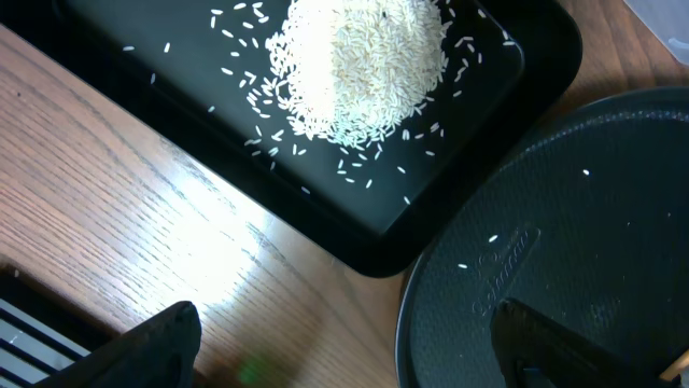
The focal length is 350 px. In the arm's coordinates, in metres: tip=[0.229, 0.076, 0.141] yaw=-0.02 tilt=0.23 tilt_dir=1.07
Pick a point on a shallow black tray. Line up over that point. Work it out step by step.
Shallow black tray: at (374, 231)
Spot straight below the gripper: (321, 189)
Offset right in the image ≈ 0.038 m
Offset up in the image ≈ -0.031 m
Image right, in the arm's axes = (cos(yaw), sin(yaw)) = (cos(-0.02), sin(-0.02)) = (1.000, -0.020)
Image up, in the arm's axes = (-sin(yaw), cos(yaw)) = (0.020, 1.000)
Move = offset right × image right + offset up × image up = 0.038 × (1.000, -0.020) + (-0.031) × (0.020, 1.000) = (0.037, -0.032) m
Goal = tip + move = (0.229, 0.076) + (0.037, -0.032) = (0.266, 0.044) m
Distance to move = √(0.037² + (-0.032)²) = 0.049 m
Lined up to begin with (within 0.02 m)? 0.049 ≥ 0.02, so no
